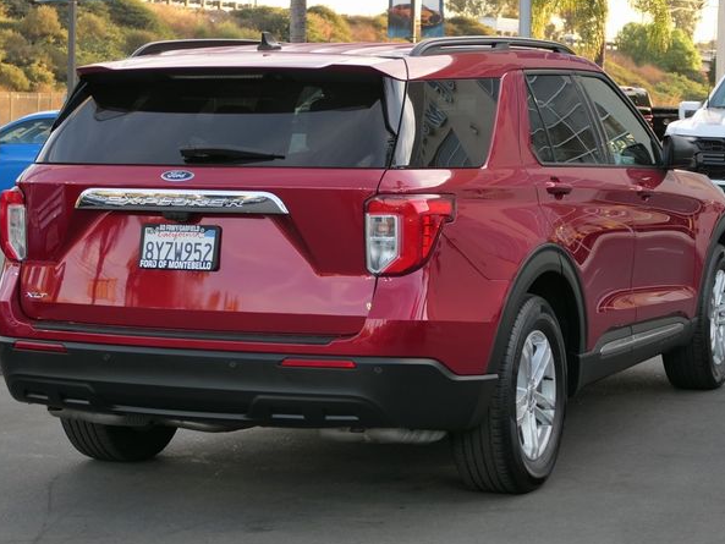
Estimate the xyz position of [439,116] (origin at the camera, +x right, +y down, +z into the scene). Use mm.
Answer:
(281, -567, 5912)

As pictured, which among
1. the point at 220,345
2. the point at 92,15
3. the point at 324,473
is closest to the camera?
the point at 220,345

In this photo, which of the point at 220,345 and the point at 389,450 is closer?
the point at 220,345

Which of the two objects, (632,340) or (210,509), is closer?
(210,509)

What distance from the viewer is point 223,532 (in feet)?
18.9

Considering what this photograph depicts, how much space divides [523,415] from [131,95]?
1938mm

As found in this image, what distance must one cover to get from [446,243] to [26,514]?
74.5 inches

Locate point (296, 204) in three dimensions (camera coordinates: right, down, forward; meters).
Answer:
(-0.23, -0.23, 5.61)

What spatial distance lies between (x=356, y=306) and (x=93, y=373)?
1.02 m

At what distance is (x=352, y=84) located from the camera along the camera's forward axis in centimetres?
583

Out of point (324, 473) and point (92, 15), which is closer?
point (324, 473)

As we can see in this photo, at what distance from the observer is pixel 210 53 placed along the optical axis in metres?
6.35

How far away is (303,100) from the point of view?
19.1ft

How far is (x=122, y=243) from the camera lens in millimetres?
5808

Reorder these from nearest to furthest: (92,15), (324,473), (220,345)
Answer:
(220,345), (324,473), (92,15)

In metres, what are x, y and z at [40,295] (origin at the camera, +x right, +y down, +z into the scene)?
(-1.19, 0.09, 5.96)

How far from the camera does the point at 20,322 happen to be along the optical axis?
19.7ft

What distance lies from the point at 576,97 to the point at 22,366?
9.06ft

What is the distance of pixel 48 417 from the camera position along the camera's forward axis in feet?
26.2

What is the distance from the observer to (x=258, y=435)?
7.47 meters

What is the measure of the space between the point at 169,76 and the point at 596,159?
6.90 ft

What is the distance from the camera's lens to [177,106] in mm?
5982

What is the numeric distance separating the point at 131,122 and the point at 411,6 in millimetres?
34778
